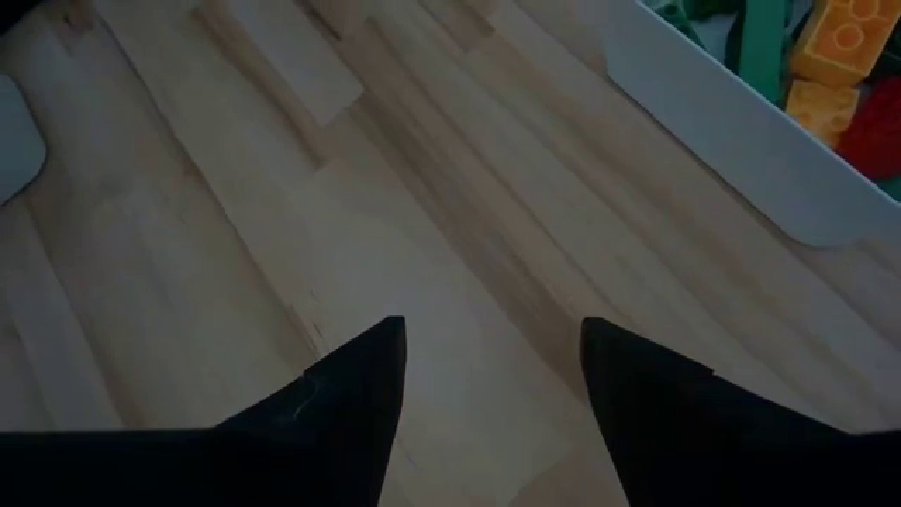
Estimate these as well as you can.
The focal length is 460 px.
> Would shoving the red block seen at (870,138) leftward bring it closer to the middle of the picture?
yes
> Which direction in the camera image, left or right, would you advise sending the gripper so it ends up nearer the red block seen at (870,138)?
right
